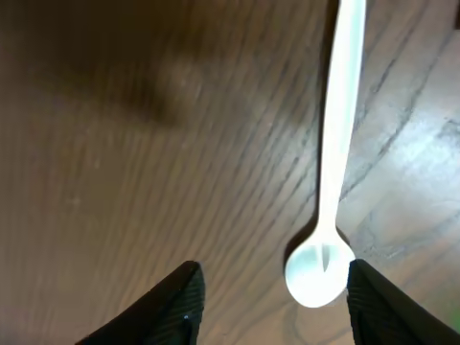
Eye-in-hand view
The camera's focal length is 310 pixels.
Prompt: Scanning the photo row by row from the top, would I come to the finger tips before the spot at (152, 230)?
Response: no

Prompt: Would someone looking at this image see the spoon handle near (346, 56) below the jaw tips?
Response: no

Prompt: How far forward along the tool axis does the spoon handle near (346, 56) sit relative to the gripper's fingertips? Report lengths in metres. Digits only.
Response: 0.049

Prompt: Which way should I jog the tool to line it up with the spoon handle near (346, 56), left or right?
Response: right

